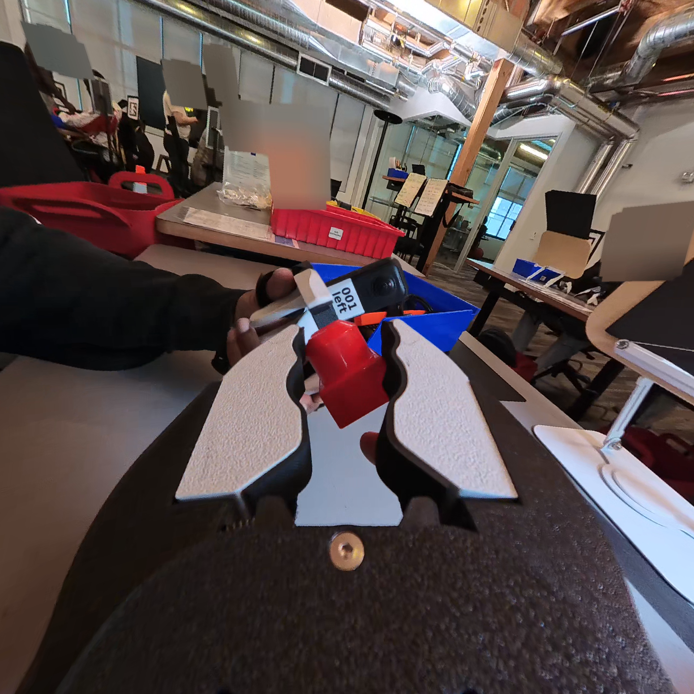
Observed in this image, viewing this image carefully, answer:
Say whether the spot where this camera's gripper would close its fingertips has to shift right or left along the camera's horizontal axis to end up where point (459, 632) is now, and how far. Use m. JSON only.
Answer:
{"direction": "right", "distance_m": 0.016}

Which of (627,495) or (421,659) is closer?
(421,659)

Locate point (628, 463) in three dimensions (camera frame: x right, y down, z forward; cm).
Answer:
(40.6, 16.8, 42.0)

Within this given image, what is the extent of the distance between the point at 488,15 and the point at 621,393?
3.923 metres

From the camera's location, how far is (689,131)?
339.1cm

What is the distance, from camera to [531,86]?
342.6 cm

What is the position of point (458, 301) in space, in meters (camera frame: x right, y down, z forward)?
(0.227, -0.091, 0.592)

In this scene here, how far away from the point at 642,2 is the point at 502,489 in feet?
18.755

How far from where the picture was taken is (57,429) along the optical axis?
0.801ft

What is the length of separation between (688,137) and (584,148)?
1.060 m

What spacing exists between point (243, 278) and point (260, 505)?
0.646m

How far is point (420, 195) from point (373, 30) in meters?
3.453

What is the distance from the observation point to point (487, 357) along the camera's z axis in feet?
2.093

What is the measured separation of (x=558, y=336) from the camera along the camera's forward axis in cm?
197.5

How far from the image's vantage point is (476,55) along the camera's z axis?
3450mm

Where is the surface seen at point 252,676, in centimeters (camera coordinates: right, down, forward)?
(-1.2, 4.3, 3.8)

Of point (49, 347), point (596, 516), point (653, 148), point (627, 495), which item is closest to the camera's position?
point (49, 347)

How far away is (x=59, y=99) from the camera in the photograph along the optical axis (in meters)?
3.717

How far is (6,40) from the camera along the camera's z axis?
3920mm

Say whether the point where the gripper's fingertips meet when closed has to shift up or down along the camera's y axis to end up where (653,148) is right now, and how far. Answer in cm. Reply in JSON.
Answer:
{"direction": "up", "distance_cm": 250.7}

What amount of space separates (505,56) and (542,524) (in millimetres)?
4822

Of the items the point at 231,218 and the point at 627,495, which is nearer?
the point at 627,495

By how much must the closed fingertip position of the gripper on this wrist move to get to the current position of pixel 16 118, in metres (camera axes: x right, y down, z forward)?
(-0.859, -0.585, 0.613)

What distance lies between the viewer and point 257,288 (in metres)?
0.215

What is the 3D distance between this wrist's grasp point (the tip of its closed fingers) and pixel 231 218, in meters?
0.915

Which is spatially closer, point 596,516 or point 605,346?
point 596,516

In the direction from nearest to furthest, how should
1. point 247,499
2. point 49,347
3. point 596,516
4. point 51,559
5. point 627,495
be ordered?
point 247,499, point 51,559, point 49,347, point 596,516, point 627,495
